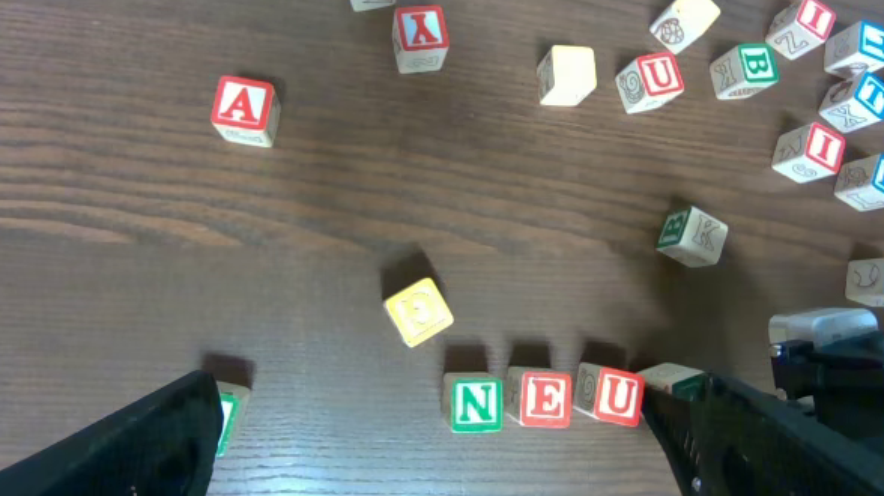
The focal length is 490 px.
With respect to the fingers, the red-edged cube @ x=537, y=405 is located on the right.
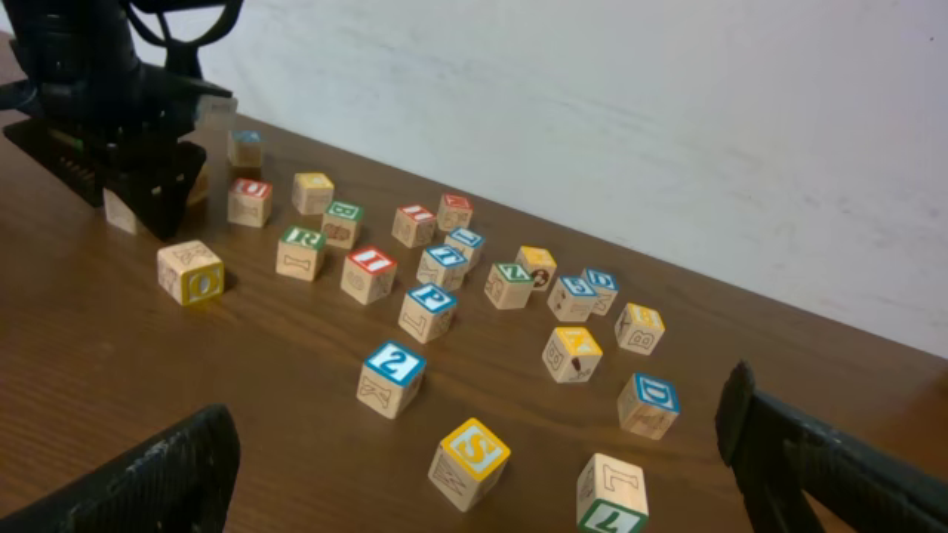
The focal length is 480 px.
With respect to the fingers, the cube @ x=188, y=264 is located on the left.
